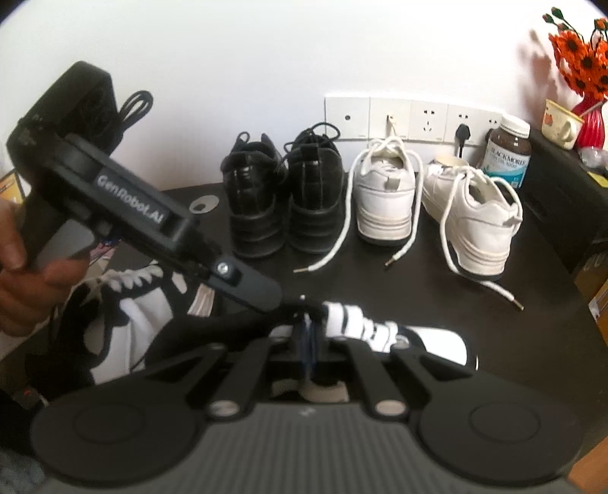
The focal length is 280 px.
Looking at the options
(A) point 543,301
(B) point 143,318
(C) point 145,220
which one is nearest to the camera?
(C) point 145,220

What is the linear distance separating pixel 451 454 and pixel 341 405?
0.027 m

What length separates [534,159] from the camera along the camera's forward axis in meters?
0.395

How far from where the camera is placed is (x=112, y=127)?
15.2 cm

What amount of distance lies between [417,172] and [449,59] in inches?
10.60

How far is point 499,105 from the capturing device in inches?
17.47

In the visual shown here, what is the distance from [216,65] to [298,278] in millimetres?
416

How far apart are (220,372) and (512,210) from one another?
13.49 inches

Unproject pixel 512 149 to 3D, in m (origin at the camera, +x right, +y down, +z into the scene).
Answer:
(0.395, -0.208, 0.399)

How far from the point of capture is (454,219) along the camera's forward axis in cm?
34.2

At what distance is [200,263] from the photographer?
0.443 feet

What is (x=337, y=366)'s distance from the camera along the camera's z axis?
8.9cm

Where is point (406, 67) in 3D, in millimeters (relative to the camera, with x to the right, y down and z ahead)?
(192, -362, 419)

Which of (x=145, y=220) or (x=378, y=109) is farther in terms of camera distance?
(x=378, y=109)

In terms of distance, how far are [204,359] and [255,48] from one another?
51.9 cm

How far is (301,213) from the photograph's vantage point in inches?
14.07

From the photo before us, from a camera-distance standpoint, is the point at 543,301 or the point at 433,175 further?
the point at 433,175

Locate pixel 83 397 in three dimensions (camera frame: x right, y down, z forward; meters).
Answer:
(-0.054, 0.034, 0.046)

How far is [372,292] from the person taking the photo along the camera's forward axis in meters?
0.332

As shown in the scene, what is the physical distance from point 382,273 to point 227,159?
0.242 meters

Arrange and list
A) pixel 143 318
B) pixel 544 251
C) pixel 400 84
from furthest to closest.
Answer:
pixel 400 84, pixel 544 251, pixel 143 318

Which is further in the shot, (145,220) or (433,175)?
(433,175)

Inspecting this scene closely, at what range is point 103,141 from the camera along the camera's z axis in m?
0.148
